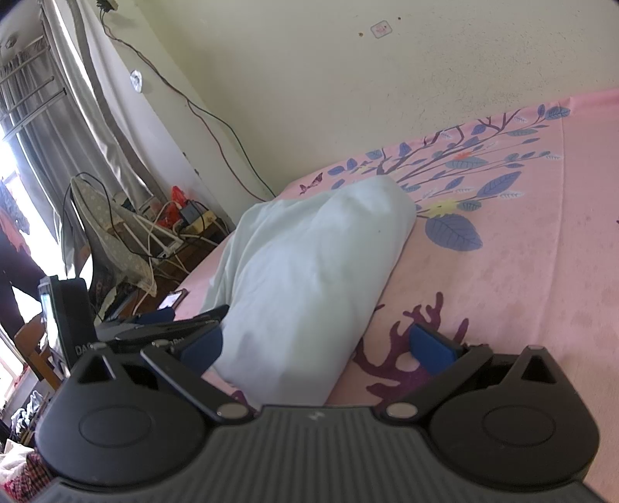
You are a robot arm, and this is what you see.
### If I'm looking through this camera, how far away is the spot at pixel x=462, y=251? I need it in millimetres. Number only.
187

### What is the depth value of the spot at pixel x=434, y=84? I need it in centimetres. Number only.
37.8

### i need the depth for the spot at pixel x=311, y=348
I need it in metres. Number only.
0.151

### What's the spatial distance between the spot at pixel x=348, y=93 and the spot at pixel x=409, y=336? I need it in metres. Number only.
0.486

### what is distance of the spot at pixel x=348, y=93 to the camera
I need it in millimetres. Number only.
485

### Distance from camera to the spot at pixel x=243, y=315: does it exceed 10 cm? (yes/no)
Yes.

